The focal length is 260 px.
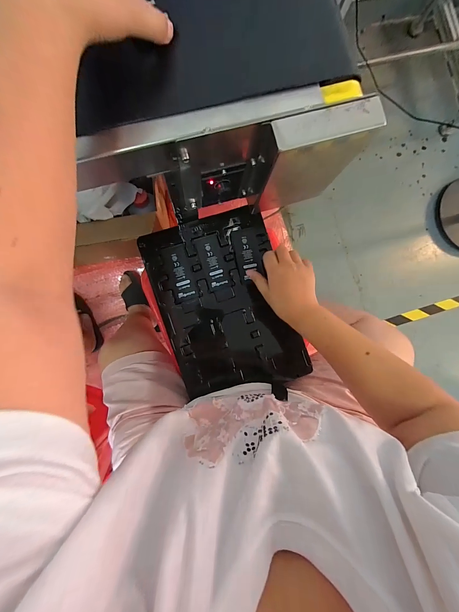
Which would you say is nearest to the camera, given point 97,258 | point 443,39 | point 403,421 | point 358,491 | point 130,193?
point 358,491

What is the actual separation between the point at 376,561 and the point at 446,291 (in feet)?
4.306

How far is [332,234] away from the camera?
42.14 inches

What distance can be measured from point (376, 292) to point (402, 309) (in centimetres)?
14.1

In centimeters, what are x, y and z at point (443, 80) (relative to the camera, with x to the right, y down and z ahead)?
(89.6, -94.5, 107.0)

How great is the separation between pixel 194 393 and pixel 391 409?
0.970ft

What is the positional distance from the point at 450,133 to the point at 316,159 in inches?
24.87

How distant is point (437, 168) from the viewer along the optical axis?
1115mm

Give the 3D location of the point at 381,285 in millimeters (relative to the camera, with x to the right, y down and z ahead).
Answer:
(639, -87, 1075)

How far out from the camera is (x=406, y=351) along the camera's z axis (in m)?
0.554

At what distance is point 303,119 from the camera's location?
0.263m

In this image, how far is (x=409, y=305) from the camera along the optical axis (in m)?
1.086

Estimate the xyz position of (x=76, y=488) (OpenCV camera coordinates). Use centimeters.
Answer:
(-7.2, 8.6, 12.1)

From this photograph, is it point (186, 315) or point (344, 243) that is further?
point (344, 243)

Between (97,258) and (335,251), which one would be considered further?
(335,251)

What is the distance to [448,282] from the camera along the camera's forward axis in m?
1.109

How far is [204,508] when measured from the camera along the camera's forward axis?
16.3 centimetres

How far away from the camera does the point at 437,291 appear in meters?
1.107

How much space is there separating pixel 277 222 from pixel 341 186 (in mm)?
321

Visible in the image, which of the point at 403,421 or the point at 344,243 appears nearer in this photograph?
the point at 403,421

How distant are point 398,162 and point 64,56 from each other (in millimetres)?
1340

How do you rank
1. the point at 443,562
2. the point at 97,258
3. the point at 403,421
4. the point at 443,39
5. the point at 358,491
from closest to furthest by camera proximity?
the point at 443,562 < the point at 358,491 < the point at 403,421 < the point at 97,258 < the point at 443,39

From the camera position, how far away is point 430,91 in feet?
3.685
